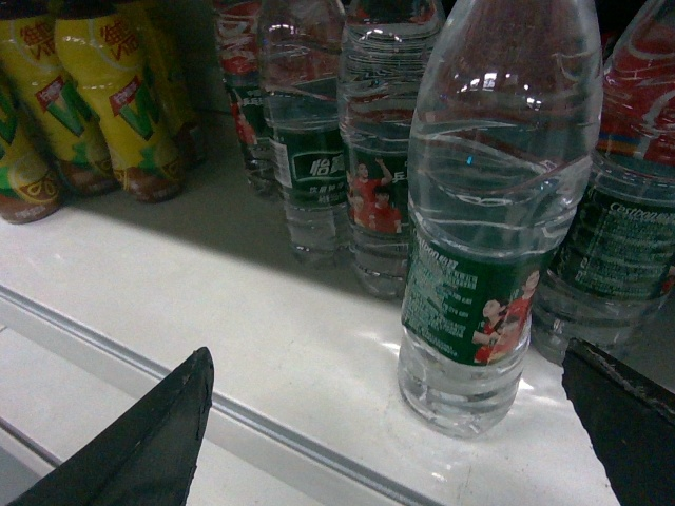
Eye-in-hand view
The surface at column 536, row 33 or the surface at column 632, row 347: which one is nearer the camera?
The surface at column 536, row 33
0.4 m — is the surface at column 364, row 473 closer than that to the camera? Answer yes or no.
Yes
The surface at column 130, row 441 further away than the surface at column 571, row 160? Answer yes or no.
No
depth from camera for the surface at column 357, row 425
Give it in metres.
About 0.231 m
Say the depth of the surface at column 293, row 469. Give it in metres.
About 0.234 m
